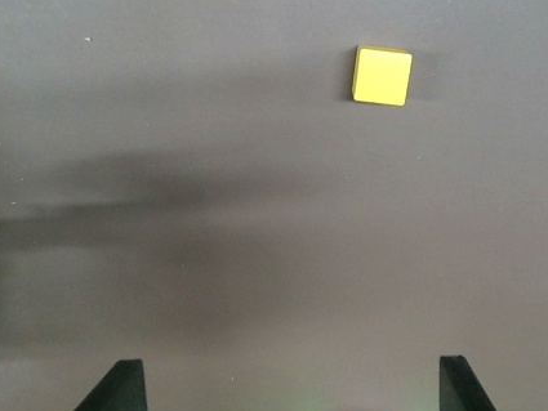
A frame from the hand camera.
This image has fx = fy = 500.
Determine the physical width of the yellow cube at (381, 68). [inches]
~2.0 inches
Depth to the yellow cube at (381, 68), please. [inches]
~18.5 inches
